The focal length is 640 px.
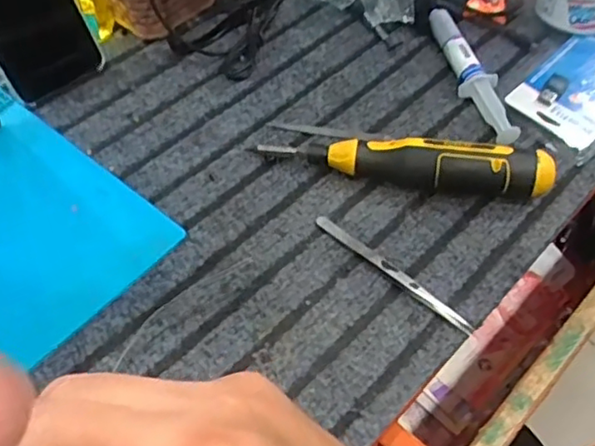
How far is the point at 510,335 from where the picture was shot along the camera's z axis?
60.8cm

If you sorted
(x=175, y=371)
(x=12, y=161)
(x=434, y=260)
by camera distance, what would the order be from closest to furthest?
(x=175, y=371)
(x=434, y=260)
(x=12, y=161)

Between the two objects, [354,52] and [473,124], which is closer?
[473,124]

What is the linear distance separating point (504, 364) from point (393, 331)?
22.4cm

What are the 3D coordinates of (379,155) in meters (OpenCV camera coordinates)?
(0.060, -0.049, 0.465)

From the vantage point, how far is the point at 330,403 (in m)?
0.388

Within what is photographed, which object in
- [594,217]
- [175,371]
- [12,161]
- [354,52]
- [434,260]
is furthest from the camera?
[594,217]

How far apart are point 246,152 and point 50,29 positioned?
0.603 feet

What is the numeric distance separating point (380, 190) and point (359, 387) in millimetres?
156

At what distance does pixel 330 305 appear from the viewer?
1.401 ft

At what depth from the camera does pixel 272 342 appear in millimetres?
412

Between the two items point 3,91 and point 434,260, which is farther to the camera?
point 3,91

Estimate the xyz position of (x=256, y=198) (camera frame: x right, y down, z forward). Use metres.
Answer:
(-0.030, -0.018, 0.481)

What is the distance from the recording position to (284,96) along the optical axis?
1.772ft

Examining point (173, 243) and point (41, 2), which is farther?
point (41, 2)

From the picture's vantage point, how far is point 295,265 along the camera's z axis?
446 millimetres

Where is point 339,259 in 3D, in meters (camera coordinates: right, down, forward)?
(0.030, 0.025, 0.447)

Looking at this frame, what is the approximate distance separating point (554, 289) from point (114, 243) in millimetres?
425

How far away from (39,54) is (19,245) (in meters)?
0.163

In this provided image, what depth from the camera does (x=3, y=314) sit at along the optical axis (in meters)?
0.425

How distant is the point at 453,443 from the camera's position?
0.550 meters

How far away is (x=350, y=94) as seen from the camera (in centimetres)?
54.4

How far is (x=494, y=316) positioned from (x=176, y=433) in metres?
0.518
